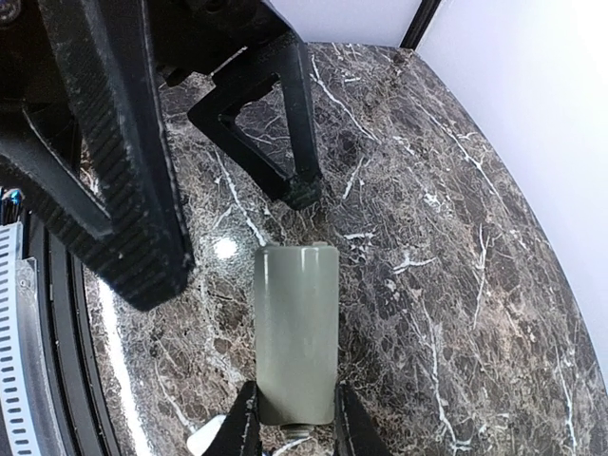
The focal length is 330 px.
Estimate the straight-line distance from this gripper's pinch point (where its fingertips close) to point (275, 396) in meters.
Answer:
0.010

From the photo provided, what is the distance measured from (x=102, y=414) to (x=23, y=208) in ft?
0.852

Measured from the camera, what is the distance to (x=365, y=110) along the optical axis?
50.6 cm

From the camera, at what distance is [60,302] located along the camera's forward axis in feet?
0.891

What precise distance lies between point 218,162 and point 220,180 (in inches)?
1.06

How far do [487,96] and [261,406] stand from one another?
0.717 metres

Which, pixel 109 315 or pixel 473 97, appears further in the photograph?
pixel 473 97

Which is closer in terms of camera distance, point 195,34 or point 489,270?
point 195,34

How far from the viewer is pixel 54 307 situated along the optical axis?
26.8cm

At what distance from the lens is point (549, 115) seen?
0.445 meters

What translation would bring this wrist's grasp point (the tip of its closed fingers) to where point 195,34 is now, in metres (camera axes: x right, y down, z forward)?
(-0.039, -0.128, 0.014)

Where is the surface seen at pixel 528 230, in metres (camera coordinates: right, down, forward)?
(0.412, 0.003, 0.473)

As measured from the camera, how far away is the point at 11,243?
279 mm

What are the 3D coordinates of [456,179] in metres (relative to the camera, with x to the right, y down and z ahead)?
(0.262, -0.081, 0.481)

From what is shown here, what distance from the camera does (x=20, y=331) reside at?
0.242m

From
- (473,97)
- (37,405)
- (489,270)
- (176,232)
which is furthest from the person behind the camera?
(473,97)

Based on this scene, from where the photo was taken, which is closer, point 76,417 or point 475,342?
point 76,417

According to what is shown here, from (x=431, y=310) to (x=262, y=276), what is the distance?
33.5 centimetres

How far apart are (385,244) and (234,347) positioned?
0.709ft

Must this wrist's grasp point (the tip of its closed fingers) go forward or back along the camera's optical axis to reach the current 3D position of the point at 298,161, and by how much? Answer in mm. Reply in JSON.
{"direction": "forward", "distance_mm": 46}

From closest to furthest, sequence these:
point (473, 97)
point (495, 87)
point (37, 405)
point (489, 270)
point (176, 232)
point (176, 232) < point (37, 405) < point (489, 270) < point (495, 87) < point (473, 97)

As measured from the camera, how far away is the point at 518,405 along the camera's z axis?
1.054ft

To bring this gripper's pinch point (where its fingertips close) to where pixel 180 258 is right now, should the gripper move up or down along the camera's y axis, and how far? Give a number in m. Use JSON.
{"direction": "up", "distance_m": 0.047}

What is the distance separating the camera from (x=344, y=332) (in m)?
0.328

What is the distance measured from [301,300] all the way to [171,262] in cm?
4.7

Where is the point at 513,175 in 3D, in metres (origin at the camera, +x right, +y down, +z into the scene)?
(0.442, -0.109, 0.552)

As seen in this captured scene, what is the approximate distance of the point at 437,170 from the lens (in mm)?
479
